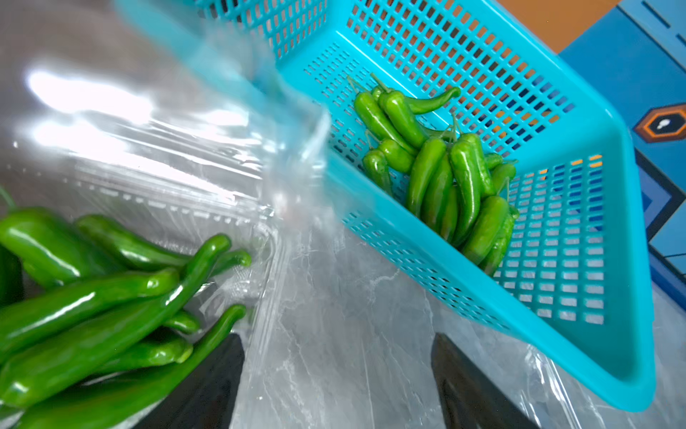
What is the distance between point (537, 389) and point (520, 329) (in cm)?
18.6

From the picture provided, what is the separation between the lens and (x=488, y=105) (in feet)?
0.919

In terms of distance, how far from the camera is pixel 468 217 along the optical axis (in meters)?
0.224

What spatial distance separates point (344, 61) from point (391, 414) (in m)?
0.331

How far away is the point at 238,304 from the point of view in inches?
6.75

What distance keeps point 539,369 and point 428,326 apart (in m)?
0.132

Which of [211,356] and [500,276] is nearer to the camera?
[211,356]

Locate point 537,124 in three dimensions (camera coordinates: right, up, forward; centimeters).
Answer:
(22.8, 8.9, 27.1)

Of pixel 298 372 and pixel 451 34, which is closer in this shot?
pixel 298 372

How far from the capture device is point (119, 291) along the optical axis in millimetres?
120

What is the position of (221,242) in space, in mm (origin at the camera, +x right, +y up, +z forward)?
(-75, -20, 157)

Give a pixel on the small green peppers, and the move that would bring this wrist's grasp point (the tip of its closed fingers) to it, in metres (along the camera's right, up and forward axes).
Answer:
[93, 296], offset (-0.117, 0.011, 0.020)

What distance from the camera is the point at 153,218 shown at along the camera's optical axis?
0.175 metres

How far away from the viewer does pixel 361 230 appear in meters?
0.201

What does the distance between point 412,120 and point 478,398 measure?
8.54 inches

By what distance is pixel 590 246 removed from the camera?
18.8 centimetres

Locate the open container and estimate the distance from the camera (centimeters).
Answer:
[178, 200], 18.4 centimeters

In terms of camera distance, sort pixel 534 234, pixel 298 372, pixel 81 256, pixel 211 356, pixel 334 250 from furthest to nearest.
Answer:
pixel 534 234 → pixel 334 250 → pixel 298 372 → pixel 81 256 → pixel 211 356

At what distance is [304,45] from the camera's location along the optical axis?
27.0 centimetres
